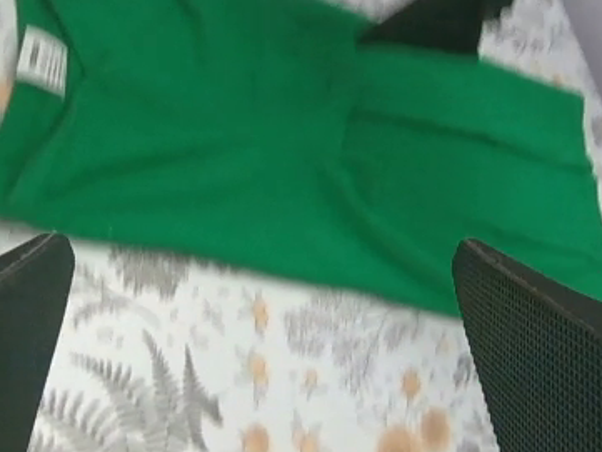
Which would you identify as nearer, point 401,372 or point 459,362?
point 401,372

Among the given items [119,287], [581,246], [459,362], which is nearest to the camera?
[119,287]

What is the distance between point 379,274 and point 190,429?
0.611 ft

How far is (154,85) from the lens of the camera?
412mm

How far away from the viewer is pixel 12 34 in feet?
1.22

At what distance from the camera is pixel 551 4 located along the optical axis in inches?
31.59

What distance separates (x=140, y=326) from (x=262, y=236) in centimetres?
10.6

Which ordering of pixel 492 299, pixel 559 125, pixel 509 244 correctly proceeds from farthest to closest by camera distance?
pixel 559 125, pixel 509 244, pixel 492 299

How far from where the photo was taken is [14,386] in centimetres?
11.8

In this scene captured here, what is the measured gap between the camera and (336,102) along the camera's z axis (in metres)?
0.52

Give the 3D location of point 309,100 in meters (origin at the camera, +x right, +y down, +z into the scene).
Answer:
(0.006, -0.097, 0.502)

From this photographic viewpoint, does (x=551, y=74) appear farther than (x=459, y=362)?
Yes

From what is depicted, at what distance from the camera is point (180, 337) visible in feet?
1.27

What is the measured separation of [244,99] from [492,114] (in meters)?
0.30

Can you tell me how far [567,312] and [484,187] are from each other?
52.3 cm

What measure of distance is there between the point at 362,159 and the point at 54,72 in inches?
9.67

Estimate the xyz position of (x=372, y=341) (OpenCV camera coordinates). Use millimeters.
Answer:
(50, 81, 476)

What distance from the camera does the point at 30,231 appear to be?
0.35 meters

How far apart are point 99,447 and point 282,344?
13.3cm

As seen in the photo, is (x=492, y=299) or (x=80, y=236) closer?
(x=492, y=299)

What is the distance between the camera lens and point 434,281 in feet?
1.74

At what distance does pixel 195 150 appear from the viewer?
42.2cm

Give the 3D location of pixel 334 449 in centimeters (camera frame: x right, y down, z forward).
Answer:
(2.1, 14.2, 43.1)
